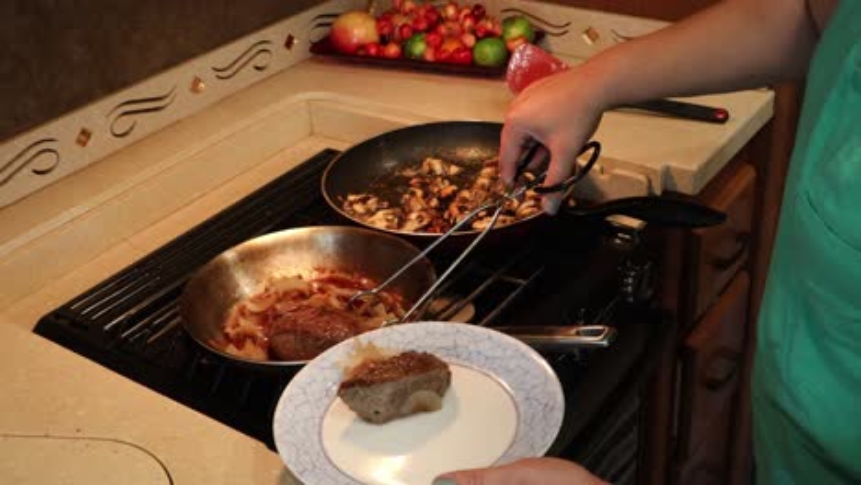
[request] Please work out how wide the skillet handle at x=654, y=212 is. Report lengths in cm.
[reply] 2.5 centimeters.
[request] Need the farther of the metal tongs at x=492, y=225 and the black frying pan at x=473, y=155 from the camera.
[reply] The black frying pan.
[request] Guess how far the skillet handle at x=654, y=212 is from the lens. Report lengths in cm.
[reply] 149.4 centimeters.
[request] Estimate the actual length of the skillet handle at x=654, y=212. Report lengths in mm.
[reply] 156 millimeters.
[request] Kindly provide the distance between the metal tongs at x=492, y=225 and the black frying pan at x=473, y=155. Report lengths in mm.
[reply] 293 millimeters.
